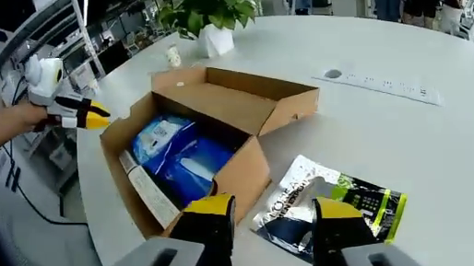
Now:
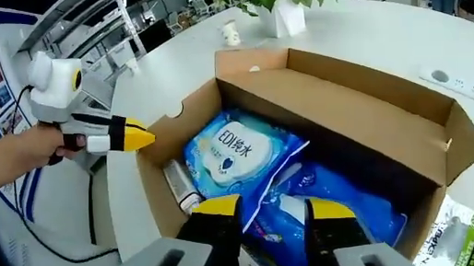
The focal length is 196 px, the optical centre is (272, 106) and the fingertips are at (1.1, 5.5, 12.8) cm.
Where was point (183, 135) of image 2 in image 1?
[131, 131]
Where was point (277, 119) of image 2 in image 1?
[186, 115]
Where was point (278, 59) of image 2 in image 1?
[198, 76]
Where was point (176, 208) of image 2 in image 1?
[126, 177]
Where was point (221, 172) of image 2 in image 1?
[151, 149]
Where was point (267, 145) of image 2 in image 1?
[175, 129]
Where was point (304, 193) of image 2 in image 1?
[194, 155]
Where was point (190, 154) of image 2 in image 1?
[136, 144]
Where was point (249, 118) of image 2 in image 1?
[172, 117]
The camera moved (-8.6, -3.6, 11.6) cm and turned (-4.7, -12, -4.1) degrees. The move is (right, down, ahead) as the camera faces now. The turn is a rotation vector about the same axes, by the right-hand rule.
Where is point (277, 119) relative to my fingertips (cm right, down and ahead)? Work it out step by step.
Same point in image 1: (186, 115)
Lens distortion: too large to triangulate
Estimated depth: about 19.6 cm
Right of the camera = (x - centre x) * depth / focal length = (277 - 272) * 19.6 / 196 = 0.5 cm
Down from the camera = (y - centre y) * depth / focal length = (119 - 106) * 19.6 / 196 = 1.3 cm
Offset = (right, down, depth) - fingertips = (0.5, 1.3, 19.6) - (1.1, 5.5, 12.8) = (-0.6, -4.2, 6.8) cm
Would closing now pinch that exact spot? no
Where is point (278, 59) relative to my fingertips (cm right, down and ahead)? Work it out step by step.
Same point in image 1: (198, 76)
Lens distortion: too large to triangulate
Estimated depth: about 35.1 cm
Right of the camera: about 1.1 cm
Down from the camera: about -8.7 cm
Offset = (right, down, depth) - fingertips = (1.1, -8.7, 35.1) - (1.1, 5.5, 12.8) = (0.0, -14.2, 22.3) cm
Would closing now pinch that exact spot? no
